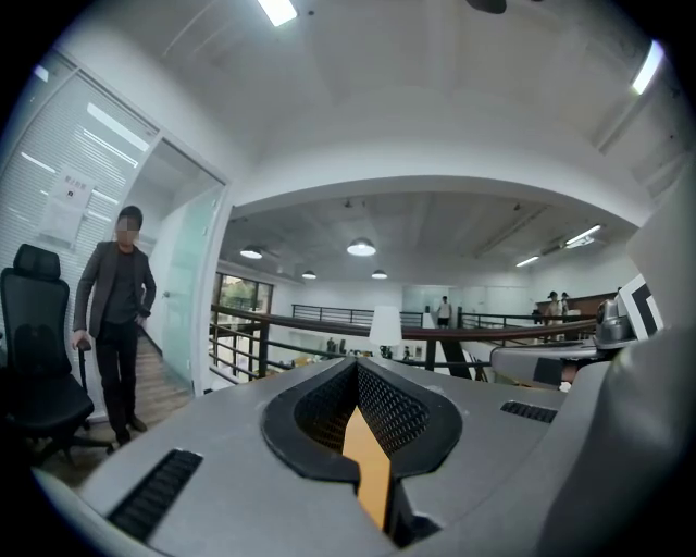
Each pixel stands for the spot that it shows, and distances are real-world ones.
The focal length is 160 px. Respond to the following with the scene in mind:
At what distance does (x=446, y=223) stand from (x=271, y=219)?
15.211ft

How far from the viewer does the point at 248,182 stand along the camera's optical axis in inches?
65.97

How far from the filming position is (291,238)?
503.1cm

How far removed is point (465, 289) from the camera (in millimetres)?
5687

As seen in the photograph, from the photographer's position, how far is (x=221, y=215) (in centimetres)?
144.3

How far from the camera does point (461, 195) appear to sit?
111.88 inches

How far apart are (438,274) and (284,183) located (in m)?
5.837

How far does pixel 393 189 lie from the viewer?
1.309 metres

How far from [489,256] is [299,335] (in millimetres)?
8312

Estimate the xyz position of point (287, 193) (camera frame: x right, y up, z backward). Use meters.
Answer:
(-0.612, 0.822, -1.417)

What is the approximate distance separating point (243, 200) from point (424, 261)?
19.069ft

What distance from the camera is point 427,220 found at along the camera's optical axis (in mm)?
3883

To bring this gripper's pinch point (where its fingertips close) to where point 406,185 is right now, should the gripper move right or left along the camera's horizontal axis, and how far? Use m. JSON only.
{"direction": "right", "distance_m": 0.446}

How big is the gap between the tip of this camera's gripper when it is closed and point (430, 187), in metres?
1.521

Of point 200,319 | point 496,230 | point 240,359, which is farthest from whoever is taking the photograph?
point 240,359

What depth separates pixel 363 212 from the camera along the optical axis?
370.1cm

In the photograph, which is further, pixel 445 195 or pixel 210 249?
pixel 445 195

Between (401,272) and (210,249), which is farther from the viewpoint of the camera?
(401,272)

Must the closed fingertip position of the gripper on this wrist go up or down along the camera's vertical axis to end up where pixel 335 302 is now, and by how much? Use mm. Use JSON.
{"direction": "down", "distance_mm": 884}

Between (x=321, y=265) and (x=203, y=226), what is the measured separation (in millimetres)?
5072

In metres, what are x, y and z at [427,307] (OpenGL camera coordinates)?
(2.928, -1.094, -5.979)

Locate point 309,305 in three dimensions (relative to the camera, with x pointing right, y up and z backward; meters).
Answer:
(-1.698, -1.054, -6.466)

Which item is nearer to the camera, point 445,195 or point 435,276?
point 445,195

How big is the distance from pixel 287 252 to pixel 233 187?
10.938 ft

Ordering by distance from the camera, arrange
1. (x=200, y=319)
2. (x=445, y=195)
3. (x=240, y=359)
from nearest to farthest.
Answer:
(x=200, y=319), (x=445, y=195), (x=240, y=359)

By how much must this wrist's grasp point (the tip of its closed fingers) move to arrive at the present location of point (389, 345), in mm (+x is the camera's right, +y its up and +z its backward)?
(155, -232, -561)

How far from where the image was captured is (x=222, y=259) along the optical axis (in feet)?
12.151
